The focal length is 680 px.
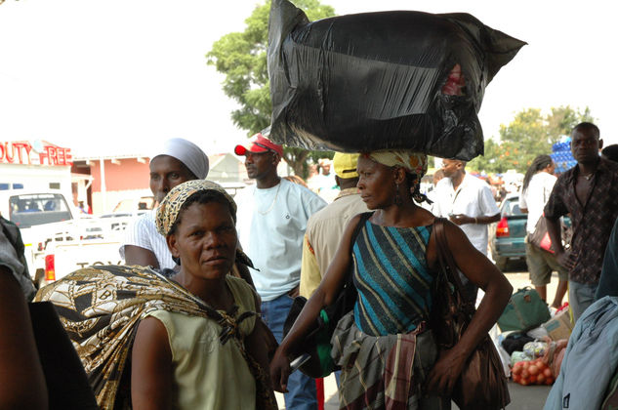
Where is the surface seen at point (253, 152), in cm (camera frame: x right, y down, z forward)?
(-41, -38, 497)

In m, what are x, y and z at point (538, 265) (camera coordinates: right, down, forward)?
(2.98, 0.78, 8.79)

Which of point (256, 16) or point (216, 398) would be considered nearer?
point (216, 398)

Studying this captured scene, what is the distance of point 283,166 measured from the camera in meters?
45.3

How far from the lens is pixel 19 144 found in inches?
1204

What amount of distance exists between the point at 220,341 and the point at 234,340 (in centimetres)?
9

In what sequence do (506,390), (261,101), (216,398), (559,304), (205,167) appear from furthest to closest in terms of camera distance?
(261,101) → (559,304) → (205,167) → (506,390) → (216,398)

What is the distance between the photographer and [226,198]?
2.40m

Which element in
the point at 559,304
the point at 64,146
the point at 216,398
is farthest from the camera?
the point at 64,146

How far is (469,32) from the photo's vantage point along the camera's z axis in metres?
2.84

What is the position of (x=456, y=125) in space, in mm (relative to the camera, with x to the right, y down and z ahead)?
(597, -322, 2744)

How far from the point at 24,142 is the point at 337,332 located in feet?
104

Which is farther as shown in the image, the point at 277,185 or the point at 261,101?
the point at 261,101

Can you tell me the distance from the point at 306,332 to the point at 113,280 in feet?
3.73

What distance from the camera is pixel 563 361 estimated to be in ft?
8.30

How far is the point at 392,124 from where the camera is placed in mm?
2760

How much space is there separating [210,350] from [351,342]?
3.21 ft

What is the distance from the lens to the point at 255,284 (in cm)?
484

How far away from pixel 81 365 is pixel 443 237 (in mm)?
1730

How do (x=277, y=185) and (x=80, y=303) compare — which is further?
(x=277, y=185)

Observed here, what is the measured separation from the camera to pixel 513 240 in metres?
13.4

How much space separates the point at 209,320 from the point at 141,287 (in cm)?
24

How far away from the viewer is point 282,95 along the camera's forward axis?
2979 millimetres
